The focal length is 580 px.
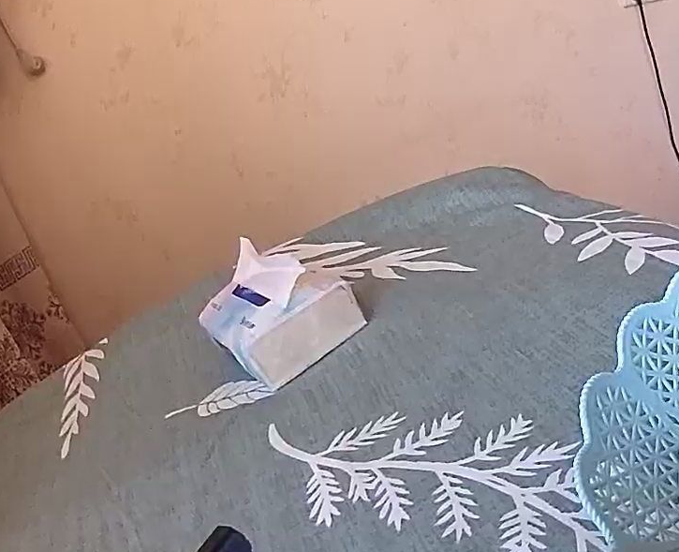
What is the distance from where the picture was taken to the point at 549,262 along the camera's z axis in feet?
1.323

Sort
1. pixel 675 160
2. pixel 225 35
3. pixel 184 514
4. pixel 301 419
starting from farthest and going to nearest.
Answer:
pixel 675 160
pixel 225 35
pixel 301 419
pixel 184 514

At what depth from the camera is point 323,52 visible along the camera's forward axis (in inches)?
46.00

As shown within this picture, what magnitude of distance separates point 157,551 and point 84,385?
30.7cm

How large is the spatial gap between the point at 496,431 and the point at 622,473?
106mm

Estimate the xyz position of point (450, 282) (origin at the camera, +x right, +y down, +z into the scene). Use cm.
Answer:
(8.6, 0.5, 44.3)

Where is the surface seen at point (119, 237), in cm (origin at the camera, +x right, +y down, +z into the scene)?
(-48.5, -9.5, 120.0)

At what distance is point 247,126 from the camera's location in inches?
46.77

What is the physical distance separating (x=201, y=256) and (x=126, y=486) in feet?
2.908

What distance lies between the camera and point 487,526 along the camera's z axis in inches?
8.91

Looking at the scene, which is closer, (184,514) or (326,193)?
(184,514)

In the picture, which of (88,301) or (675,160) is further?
(675,160)

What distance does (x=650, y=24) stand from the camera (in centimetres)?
123.1

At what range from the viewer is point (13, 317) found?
1.091 metres

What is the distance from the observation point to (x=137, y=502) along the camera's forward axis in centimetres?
36.0

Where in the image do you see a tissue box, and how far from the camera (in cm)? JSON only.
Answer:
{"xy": [284, 333], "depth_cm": 40.9}

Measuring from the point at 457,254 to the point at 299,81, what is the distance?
81.6 centimetres

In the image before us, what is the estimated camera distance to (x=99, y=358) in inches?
23.32
